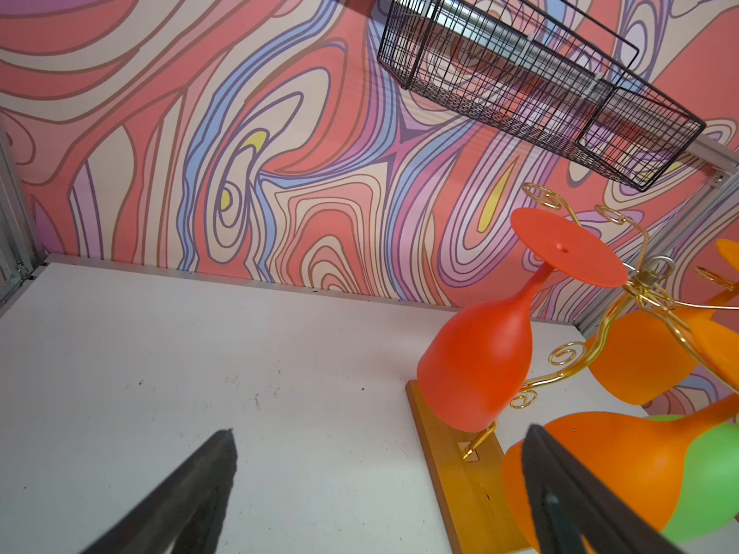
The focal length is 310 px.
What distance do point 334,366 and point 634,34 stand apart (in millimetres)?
672

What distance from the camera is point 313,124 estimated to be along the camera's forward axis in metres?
0.462

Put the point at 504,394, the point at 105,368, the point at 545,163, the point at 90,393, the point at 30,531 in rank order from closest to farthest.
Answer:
the point at 504,394, the point at 30,531, the point at 90,393, the point at 105,368, the point at 545,163

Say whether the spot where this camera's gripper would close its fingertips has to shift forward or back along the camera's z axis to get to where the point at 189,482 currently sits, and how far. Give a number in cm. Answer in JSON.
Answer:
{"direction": "back", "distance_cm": 2.1}

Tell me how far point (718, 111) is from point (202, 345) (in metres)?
0.972

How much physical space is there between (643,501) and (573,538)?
18.0cm

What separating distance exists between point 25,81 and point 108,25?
122mm

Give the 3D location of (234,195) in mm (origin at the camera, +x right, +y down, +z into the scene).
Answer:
(-217, -122, 499)

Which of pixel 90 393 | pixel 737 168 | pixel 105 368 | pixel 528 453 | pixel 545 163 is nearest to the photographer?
pixel 528 453

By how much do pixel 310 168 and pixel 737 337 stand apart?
0.486 meters

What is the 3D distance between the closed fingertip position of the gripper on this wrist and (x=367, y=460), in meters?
0.354

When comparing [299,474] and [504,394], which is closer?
[504,394]

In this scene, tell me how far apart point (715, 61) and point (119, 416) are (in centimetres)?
100.3

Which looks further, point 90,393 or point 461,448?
point 461,448

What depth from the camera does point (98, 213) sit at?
472 millimetres

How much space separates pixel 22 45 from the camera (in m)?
0.349

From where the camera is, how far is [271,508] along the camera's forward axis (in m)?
0.334

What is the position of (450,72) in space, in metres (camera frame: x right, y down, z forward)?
(0.119, -0.283, 0.452)

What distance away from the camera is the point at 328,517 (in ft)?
1.132

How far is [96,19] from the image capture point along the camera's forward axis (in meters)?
0.348

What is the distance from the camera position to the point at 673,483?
0.639 feet

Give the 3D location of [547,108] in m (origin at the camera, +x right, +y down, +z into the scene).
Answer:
(0.295, -0.261, 0.507)

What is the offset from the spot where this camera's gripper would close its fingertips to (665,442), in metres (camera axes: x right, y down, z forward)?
(0.187, 0.048, 0.100)

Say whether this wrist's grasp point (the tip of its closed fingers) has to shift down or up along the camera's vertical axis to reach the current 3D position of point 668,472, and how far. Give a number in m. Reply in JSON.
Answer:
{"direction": "down", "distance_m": 0.065}

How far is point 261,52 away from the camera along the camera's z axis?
1.305 feet

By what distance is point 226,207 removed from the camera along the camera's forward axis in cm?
50.6

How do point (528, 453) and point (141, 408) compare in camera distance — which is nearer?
point (528, 453)
